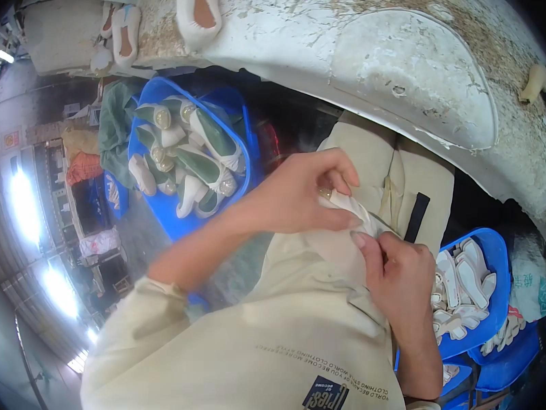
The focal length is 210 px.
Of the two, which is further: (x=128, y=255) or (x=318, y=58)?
(x=128, y=255)

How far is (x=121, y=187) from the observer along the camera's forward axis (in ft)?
6.75

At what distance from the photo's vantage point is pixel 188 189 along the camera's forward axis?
684 millimetres

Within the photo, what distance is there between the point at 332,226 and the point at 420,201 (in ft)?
0.58

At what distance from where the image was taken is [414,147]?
306 mm

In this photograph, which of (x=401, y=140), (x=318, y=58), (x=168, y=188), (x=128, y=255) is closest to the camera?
(x=318, y=58)

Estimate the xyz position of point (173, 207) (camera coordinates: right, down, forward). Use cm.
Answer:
(-43.7, 1.1, 85.3)

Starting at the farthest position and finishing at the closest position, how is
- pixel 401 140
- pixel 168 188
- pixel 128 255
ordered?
1. pixel 128 255
2. pixel 168 188
3. pixel 401 140

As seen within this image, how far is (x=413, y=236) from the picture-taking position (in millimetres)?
290

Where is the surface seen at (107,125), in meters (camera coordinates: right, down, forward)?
(-0.863, -0.430, 0.789)

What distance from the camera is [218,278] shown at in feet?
5.08

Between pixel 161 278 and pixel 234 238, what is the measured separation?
154 mm

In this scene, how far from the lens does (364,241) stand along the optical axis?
0.22 meters

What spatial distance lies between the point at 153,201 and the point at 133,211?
1.76 m

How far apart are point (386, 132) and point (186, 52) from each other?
0.39 metres

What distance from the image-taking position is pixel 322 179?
26.0 centimetres

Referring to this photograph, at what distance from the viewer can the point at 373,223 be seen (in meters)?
0.24

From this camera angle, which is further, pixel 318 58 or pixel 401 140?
pixel 401 140

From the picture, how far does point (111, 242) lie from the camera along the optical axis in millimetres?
2647

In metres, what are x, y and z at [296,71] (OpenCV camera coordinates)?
(0.033, -0.174, 0.234)

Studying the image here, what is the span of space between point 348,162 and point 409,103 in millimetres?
104

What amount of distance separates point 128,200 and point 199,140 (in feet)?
6.97
